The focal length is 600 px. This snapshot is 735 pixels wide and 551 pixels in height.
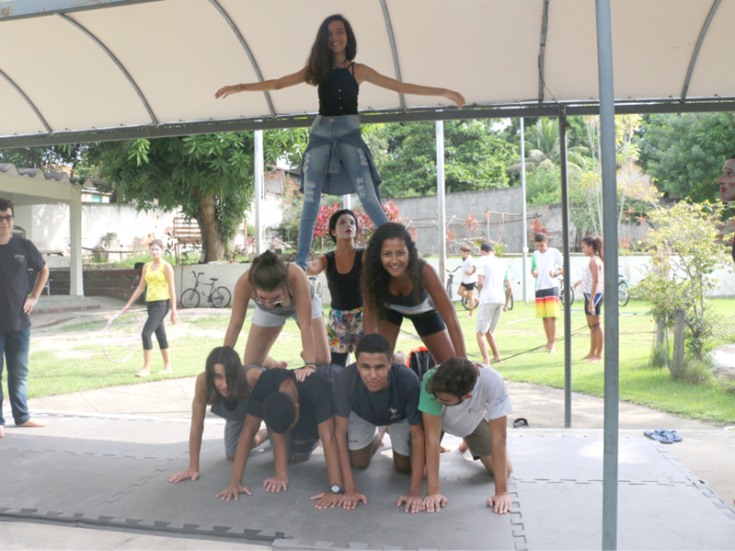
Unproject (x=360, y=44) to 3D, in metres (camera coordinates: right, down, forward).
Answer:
(-0.06, -1.99, 5.19)

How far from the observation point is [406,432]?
4.33 metres

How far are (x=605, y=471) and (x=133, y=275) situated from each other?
63.9 feet

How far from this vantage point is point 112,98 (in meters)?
5.88

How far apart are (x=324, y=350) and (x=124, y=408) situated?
3.56 m

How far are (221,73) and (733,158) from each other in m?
4.18

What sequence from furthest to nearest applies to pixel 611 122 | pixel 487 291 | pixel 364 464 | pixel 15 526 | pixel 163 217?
pixel 163 217, pixel 487 291, pixel 364 464, pixel 15 526, pixel 611 122

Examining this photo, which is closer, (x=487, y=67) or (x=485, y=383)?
(x=485, y=383)

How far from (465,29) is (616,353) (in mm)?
3141

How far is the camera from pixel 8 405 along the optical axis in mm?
6648

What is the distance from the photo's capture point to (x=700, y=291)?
25.0 ft

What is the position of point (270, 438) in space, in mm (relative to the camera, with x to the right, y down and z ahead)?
(-696, 1172, 4323)

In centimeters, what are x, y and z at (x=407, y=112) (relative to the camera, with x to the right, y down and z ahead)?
(37, -154, 573)

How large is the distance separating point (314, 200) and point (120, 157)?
48.5ft

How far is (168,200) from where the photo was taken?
1825cm

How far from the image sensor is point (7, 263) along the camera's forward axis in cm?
551

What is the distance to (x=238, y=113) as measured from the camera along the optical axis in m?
5.94

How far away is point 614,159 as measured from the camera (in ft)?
9.07

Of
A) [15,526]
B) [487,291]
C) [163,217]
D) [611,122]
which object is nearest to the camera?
[611,122]

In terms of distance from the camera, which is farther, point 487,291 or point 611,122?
point 487,291

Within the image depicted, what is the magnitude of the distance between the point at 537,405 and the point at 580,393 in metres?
0.89

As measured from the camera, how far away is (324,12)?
4809mm

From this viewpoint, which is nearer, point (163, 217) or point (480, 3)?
point (480, 3)
